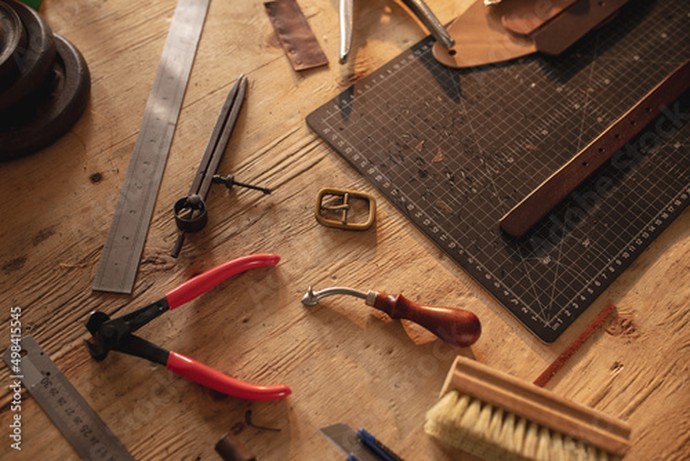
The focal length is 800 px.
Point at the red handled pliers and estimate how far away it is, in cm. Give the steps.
Location: (170, 359)
Edge pixels: (87, 326), (289, 389)
Span in the image = sqrt((289 - 87)^2 + (389 - 326)^2) = 212 px
Physical span ≈ 17.1 cm
Depth = focal length * physical span / span in the image = 800 * 17.1 / 212 = 64.5 cm
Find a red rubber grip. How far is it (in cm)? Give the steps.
Location: (224, 380)
Edge pixels: (167, 363), (286, 396)
Span in the image = sqrt((286 - 167)^2 + (396 - 363)^2) = 123 px
Physical span ≈ 9.8 cm
Depth = focal length * physical span / span in the image = 800 * 9.8 / 123 = 63.7 cm
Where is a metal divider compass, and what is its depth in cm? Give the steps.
Location: (209, 167)
Edge pixels: (175, 257), (246, 77)
Span in the image = sqrt((246 - 175)^2 + (257 - 77)^2) = 193 px
Physical span ≈ 17.8 cm
Depth = focal length * physical span / span in the image = 800 * 17.8 / 193 = 73.8 cm
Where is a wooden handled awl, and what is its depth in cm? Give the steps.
Location: (413, 312)
Edge pixels: (309, 287), (480, 331)
Span in the image = sqrt((480 - 309)^2 + (331 - 287)^2) = 177 px
Physical span ≈ 14.7 cm
Depth = focal length * physical span / span in the image = 800 * 14.7 / 177 = 66.4 cm
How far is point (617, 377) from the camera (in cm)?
67.4
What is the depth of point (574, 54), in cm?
83.1
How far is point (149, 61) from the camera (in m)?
0.811
